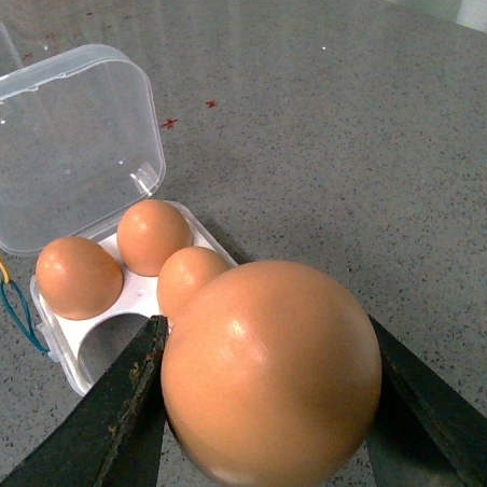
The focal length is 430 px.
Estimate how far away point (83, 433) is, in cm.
6.3
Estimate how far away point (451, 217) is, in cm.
28.4
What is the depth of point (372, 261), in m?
0.266
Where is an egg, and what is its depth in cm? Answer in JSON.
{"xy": [269, 374], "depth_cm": 6.9}
